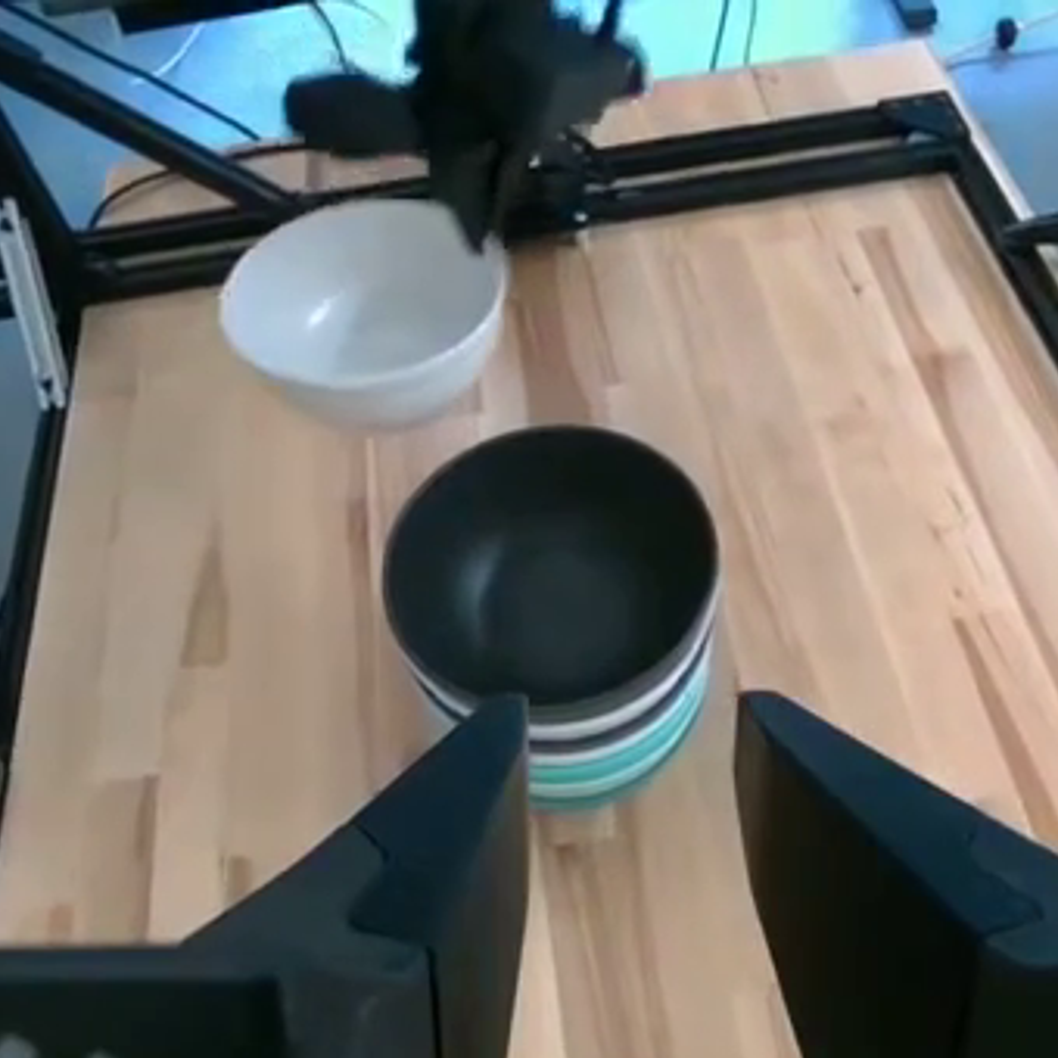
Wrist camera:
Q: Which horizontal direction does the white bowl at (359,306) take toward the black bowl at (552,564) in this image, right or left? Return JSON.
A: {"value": "right"}
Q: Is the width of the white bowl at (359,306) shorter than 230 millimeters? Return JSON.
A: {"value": true}
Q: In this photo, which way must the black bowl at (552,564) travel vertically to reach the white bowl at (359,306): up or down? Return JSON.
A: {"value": "up"}
